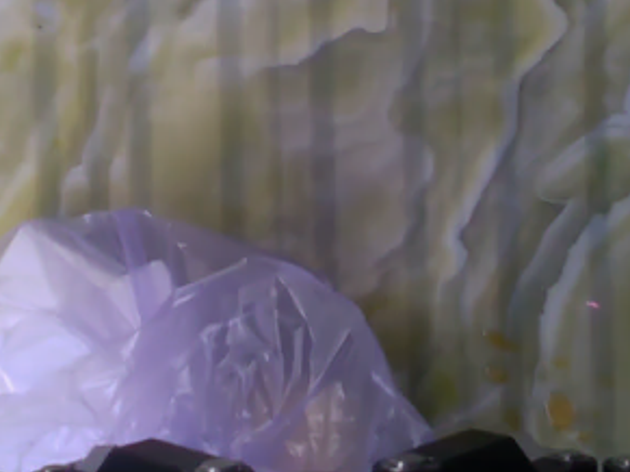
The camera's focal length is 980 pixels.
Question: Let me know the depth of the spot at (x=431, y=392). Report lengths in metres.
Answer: Around 0.433 metres.

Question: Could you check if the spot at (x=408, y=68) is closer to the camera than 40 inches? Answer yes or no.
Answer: Yes.

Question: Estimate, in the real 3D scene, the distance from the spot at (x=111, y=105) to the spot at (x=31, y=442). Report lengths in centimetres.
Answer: Around 15.4 centimetres.

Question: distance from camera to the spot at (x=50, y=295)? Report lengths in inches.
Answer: Around 14.5 inches.

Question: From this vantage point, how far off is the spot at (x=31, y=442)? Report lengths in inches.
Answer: Around 13.2 inches.

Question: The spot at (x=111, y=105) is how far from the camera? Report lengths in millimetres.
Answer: Around 425 millimetres.

